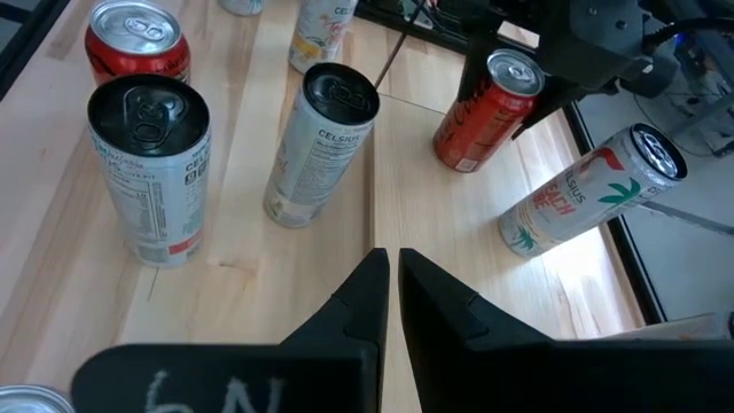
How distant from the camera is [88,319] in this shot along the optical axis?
0.262 meters

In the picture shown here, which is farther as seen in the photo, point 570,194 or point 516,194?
point 516,194

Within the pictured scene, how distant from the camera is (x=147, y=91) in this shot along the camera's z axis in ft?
0.631

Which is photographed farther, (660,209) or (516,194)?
(660,209)

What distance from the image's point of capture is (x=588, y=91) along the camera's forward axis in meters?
0.287

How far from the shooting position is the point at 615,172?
0.286 meters

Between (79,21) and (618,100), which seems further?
(618,100)

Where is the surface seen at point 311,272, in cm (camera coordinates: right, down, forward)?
(-4.9, 6.3, 34.2)

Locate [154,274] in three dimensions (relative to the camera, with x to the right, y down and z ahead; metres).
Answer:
(-0.166, 0.056, 0.292)

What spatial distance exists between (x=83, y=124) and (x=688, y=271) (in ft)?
8.593

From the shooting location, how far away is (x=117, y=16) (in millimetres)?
248

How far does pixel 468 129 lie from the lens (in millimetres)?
360

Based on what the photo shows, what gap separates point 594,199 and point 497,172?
14.7 cm

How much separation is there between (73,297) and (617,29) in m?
0.400

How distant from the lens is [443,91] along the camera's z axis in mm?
561

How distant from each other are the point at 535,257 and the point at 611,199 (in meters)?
0.114

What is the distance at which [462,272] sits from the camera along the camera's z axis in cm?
35.2
